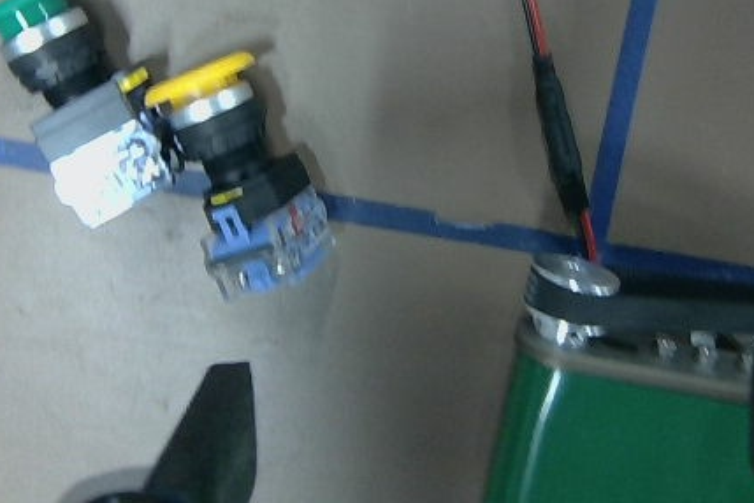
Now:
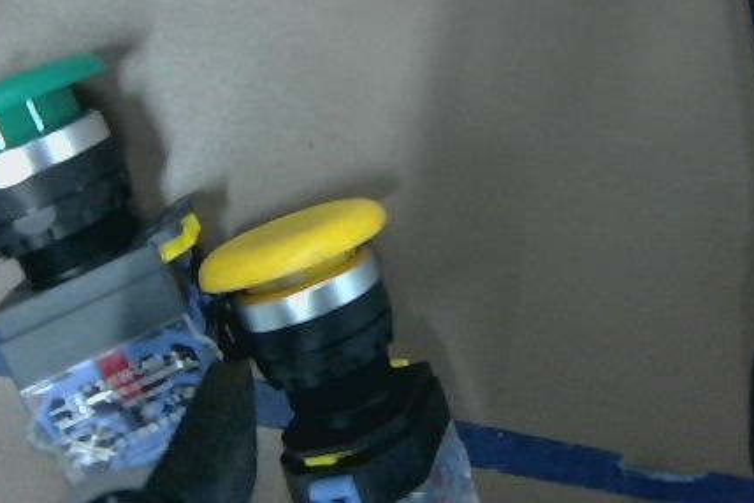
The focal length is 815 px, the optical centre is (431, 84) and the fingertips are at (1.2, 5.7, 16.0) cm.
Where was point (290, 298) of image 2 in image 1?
[196, 106]
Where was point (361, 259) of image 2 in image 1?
[239, 83]
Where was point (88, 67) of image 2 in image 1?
out of view
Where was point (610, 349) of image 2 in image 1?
[422, 144]
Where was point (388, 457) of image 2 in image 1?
[255, 194]
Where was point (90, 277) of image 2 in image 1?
[80, 99]
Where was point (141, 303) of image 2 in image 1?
[111, 114]
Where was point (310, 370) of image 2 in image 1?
[209, 148]
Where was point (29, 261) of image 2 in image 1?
[48, 92]
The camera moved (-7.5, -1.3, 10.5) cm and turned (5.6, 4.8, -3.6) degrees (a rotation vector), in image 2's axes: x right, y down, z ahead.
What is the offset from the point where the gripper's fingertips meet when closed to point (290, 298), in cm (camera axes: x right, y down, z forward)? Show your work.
Match in image 1: (196, 106)
Lens distortion: small
Corrected for the turn = (196, 106) rotated by (-5.6, -4.8, 3.6) degrees = (115, 170)
Disparity in x = 115 - 290 = -175 px
Pixels from centre = 115 - 431 = -316 px
Depth = (focal length * move right - pixels from centre * move ahead) / disparity = (815 * (-7.5) - (-316) * 10.5) / (-175) = (-6112.5 - (-3318)) / (-175) = -2794.5 / (-175) = 16.0 cm
Right of the camera = (x - centre x) * depth / focal length = (290 - 431) * 16.0 / 815 = -2.8 cm
Down from the camera = (y - centre y) * depth / focal length = (298 - 84) * 16.0 / 815 = 4.2 cm
Offset = (right, down, depth) - fingertips = (-2.8, 4.2, 16.0) - (1.2, 5.7, 16.0) = (-4.0, -1.5, 0.0) cm
Would the fingertips close on that exact spot? maybe
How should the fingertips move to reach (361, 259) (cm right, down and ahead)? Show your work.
Match in image 1: (239, 83)
Lens distortion: small
Corrected for the turn = (239, 83) rotated by (-5.6, -4.8, 3.6) degrees = (162, 149)
Disparity in x = 162 - 361 = -199 px
Pixels from centre = 162 - 431 = -269 px
Depth = (focal length * move right - pixels from centre * move ahead) / disparity = (815 * (-7.5) - (-269) * 10.5) / (-199) = (-6112.5 - (-2824.5)) / (-199) = -3288 / (-199) = 16.5 cm
Right of the camera = (x - centre x) * depth / focal length = (361 - 431) * 16.5 / 815 = -1.4 cm
Down from the camera = (y - centre y) * depth / focal length = (259 - 84) * 16.5 / 815 = 3.5 cm
Offset = (right, down, depth) - fingertips = (-1.4, 3.5, 16.5) - (1.2, 5.7, 16.0) = (-2.6, -2.2, 0.5) cm
Would the fingertips close on that exact spot? no
